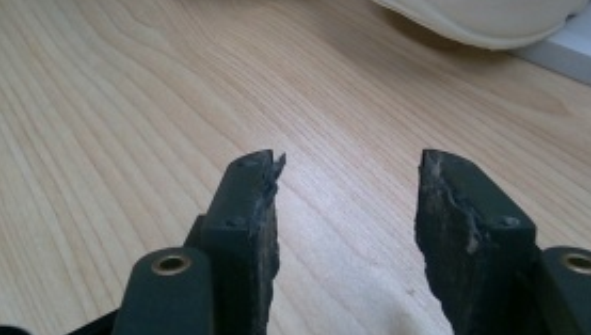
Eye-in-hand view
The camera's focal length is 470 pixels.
(1) which is deeper point column 513, row 97 or point column 16, row 301
A. point column 16, row 301
B. point column 513, row 97
Solution: B
(2) checking depth order, point column 517, row 188 or point column 269, row 58 nearer the camera?
A. point column 269, row 58
B. point column 517, row 188
Solution: B
(3) Need the closer of point column 118, row 208 and point column 208, row 33 to the camera.
A. point column 208, row 33
B. point column 118, row 208
Solution: B
(4) For this image, determine the depth of point column 417, row 133.
A. 7 inches
B. 3 inches
C. 14 inches
Solution: A
